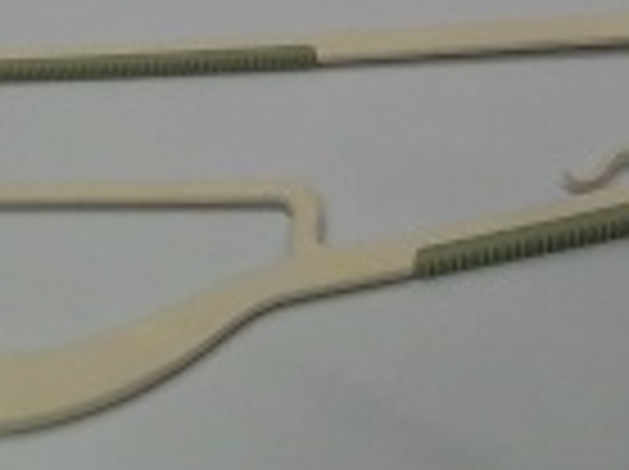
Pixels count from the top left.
Q1. Can you tell how far the spot at (223,273) is from the camera? [meters]
A1. 0.230 m

Q2. Work out how far the spot at (196,422) is from the spot at (300,399). [meters]
A2. 0.022 m

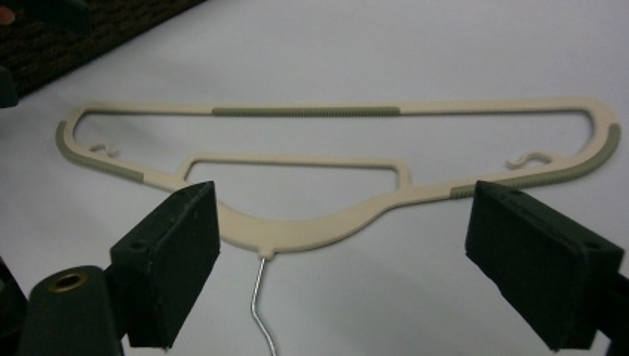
Q3. Can you tell how far the spot at (441,212) is from the camera? [meters]
A3. 0.178 m

Q4. Work out how far the spot at (482,119) is from the spot at (82,270). [meters]
A4. 0.234 m

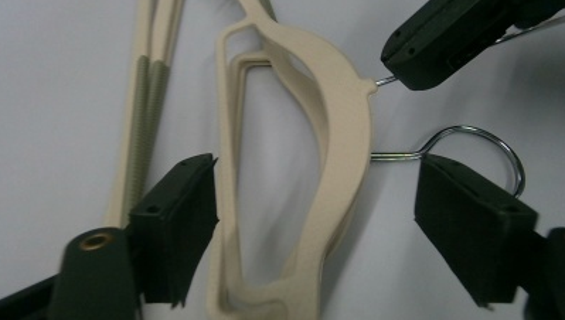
Q5. Can you tell how far the spot at (455,92) is from the camera? [meters]
A5. 0.174 m

Q6. Work out how far the spot at (455,92) is from the spot at (509,288). [meters]
A6. 0.134 m

